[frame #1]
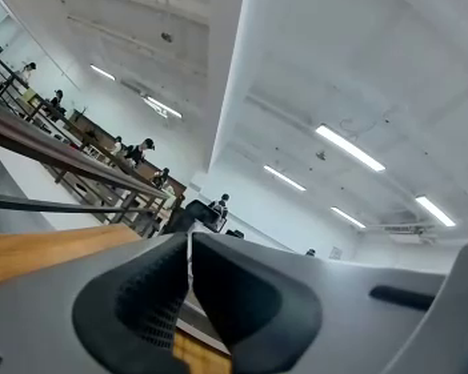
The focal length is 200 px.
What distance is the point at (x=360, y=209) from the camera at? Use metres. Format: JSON {"value_m": 5.7}
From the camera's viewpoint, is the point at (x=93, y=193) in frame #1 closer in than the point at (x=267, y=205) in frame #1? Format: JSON {"value": true}
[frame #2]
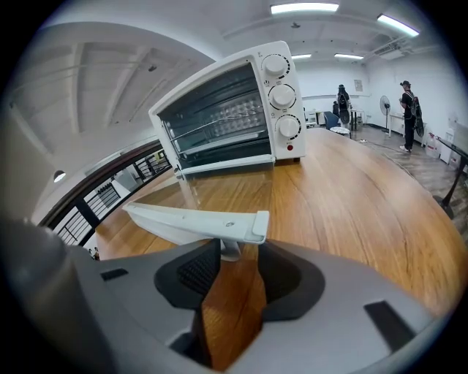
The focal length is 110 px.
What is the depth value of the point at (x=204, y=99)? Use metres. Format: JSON {"value_m": 0.3}
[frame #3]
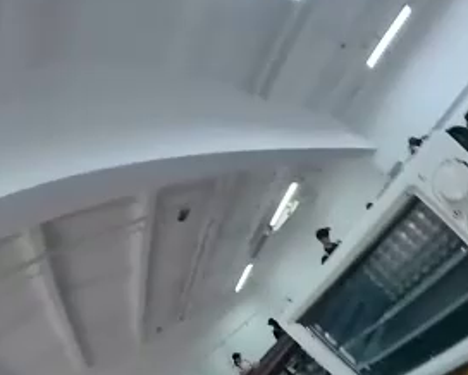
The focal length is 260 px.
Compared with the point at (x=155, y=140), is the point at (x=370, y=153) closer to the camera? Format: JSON {"value": false}
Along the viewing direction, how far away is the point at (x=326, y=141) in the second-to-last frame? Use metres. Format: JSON {"value_m": 0.3}
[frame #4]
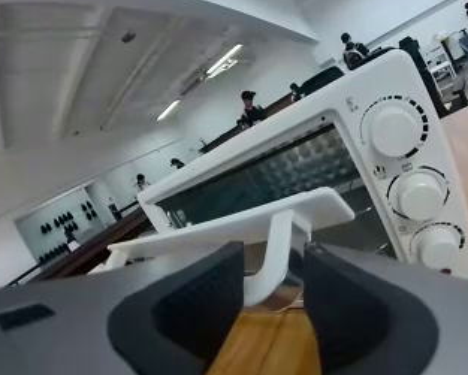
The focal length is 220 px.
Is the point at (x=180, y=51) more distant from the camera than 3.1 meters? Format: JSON {"value": true}
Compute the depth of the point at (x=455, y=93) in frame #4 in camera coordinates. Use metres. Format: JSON {"value_m": 0.9}
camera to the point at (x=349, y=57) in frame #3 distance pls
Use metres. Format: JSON {"value_m": 4.3}
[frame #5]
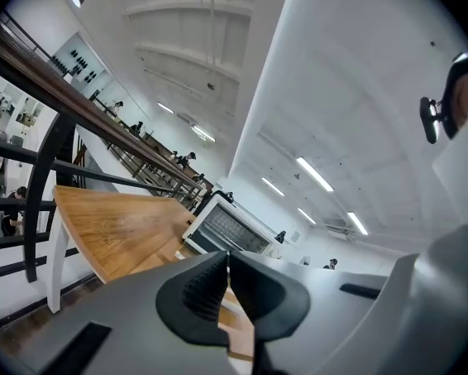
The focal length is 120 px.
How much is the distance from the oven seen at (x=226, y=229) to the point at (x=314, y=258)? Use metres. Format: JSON {"value_m": 6.2}
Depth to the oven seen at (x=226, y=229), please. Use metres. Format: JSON {"value_m": 0.5}
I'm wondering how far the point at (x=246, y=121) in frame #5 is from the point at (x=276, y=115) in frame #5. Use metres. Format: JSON {"value_m": 1.6}
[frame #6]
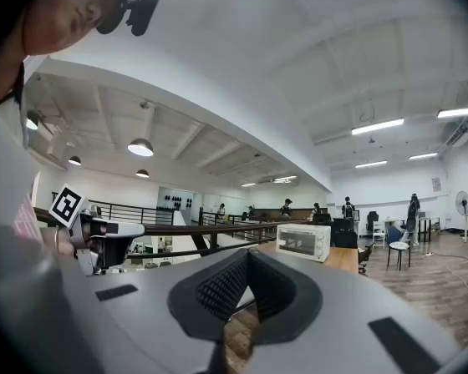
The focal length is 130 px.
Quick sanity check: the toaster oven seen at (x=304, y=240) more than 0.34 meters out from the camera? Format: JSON {"value": true}
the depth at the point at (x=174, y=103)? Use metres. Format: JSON {"value_m": 1.1}
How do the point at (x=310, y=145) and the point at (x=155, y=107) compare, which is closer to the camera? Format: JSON {"value": "point at (x=155, y=107)"}
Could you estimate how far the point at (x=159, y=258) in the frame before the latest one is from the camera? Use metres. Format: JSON {"value_m": 0.3}
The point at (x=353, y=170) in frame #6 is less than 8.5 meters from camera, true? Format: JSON {"value": true}
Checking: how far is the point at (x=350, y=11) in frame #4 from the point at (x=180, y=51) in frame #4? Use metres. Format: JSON {"value_m": 3.7}
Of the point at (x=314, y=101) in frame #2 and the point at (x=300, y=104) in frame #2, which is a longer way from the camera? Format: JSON {"value": "point at (x=314, y=101) in frame #2"}
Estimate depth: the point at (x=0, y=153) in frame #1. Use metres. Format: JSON {"value_m": 1.8}
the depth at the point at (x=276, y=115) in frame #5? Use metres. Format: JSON {"value_m": 2.8}
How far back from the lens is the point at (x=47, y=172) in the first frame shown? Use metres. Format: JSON {"value_m": 2.3}
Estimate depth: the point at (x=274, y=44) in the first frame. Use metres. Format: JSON {"value_m": 2.4}
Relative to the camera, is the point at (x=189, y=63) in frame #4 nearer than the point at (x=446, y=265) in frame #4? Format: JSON {"value": false}
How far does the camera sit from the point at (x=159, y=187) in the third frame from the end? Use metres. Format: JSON {"value_m": 0.3}
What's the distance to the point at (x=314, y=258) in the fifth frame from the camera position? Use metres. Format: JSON {"value_m": 4.6}
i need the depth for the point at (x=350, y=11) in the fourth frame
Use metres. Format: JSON {"value_m": 3.3}
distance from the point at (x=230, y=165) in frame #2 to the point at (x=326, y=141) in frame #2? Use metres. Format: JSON {"value_m": 0.4}
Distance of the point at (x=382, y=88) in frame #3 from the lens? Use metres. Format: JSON {"value_m": 4.6}
